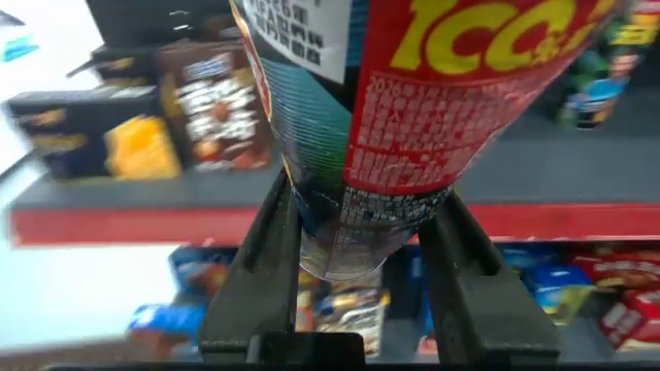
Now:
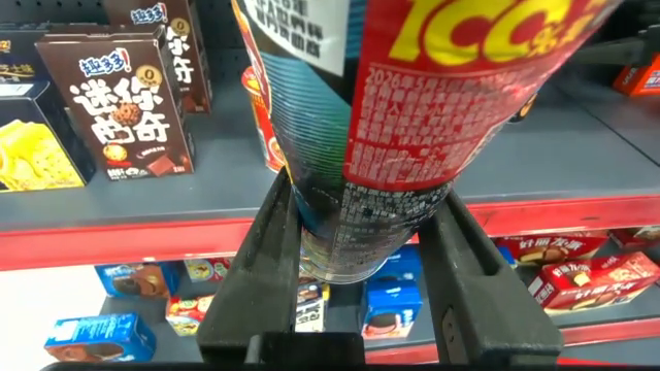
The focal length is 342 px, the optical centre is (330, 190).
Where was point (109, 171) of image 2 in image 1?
[202, 163]
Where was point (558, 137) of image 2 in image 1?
[640, 144]
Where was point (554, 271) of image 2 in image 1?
[639, 298]
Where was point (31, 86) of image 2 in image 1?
[150, 87]
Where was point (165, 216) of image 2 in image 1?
[248, 203]
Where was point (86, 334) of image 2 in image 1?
[161, 321]
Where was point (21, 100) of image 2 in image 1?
[143, 98]
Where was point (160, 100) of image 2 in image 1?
[253, 98]
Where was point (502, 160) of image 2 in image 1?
[576, 164]
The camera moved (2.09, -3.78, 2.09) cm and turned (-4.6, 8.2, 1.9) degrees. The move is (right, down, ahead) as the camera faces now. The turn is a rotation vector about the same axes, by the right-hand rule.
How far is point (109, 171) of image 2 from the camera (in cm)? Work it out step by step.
Match in image 1: (202, 163)
Lens distortion: small
Without the rotation = (202, 163) rotated by (4.6, -8.2, -1.9) degrees = (140, 138)
Parallax in y = 138 - 171 = -33 px
Pixels from centre = 138 - 190 = -52 px
Depth = (focal length * move down - pixels from centre * move ahead) / parallax = (342 * (-3.78) - (-52) * 2.09) / (-33) = (-1292.76 - (-108.68)) / (-33) = -1184.08 / (-33) = 35.9 cm
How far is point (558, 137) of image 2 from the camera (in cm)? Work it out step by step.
Match in image 1: (640, 144)
Lens distortion: small
Without the rotation = (640, 144) rotated by (4.6, -8.2, -1.9) degrees = (562, 114)
Parallax in y = 114 - 137 = -23 px
Pixels from centre = 114 - 190 = -76 px
Depth = (focal length * move down - pixels from centre * move ahead) / parallax = (342 * (-3.78) - (-76) * 2.09) / (-23) = (-1292.76 - (-158.84)) / (-23) = -1133.92 / (-23) = 49.3 cm
